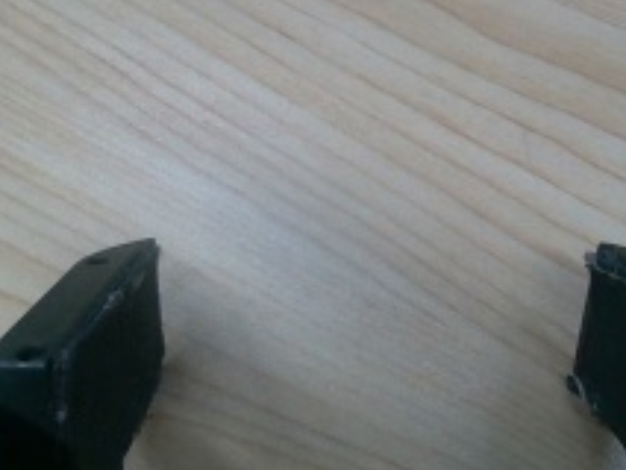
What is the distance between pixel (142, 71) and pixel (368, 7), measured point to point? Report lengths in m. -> 0.054 meters
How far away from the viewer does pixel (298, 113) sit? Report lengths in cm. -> 13.4 centimeters
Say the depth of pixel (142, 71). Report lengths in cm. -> 13.9 centimeters
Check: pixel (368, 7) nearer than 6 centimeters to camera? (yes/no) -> no
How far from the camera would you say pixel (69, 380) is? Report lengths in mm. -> 63 millimeters
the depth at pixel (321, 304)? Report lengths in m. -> 0.112 meters
